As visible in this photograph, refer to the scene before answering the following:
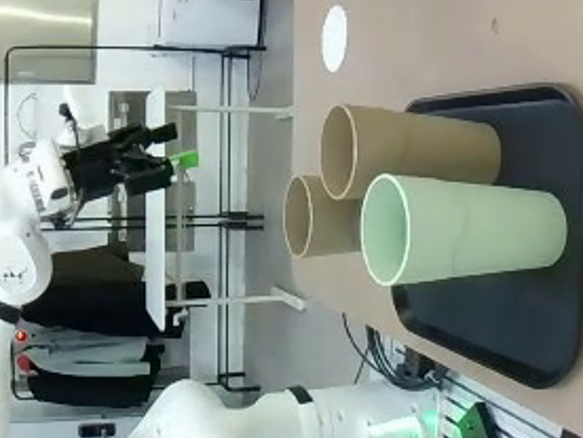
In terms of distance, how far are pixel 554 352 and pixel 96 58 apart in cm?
404.7

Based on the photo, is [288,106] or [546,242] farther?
[288,106]

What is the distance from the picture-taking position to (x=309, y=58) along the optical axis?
3.940 ft

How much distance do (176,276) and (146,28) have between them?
58.18 inches

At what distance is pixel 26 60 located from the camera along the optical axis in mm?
4178

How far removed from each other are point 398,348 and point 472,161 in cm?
54.8

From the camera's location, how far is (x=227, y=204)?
438.6cm

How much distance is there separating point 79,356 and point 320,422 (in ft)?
10.806

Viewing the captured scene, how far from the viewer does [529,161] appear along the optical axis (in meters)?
0.664

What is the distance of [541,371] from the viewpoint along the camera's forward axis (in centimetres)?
64.2

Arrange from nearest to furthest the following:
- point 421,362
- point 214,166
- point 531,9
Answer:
point 531,9
point 421,362
point 214,166

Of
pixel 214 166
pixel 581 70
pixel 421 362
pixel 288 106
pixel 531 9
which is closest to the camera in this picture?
pixel 581 70

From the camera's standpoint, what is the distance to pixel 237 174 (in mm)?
4392

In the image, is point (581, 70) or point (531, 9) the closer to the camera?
point (581, 70)

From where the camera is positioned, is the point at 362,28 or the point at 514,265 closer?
the point at 514,265

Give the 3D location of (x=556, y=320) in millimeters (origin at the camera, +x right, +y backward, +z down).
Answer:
(231, -626, 85)

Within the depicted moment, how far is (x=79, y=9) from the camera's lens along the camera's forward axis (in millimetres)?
4239

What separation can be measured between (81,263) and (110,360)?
22.90 inches

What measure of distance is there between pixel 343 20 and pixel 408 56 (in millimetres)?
214

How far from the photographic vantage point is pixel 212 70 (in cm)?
445.9

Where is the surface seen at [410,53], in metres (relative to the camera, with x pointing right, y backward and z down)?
(0.143, -0.882, -0.197)

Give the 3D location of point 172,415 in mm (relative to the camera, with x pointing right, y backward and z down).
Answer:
(-168, -1034, 277)

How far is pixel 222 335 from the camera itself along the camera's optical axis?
4358 mm
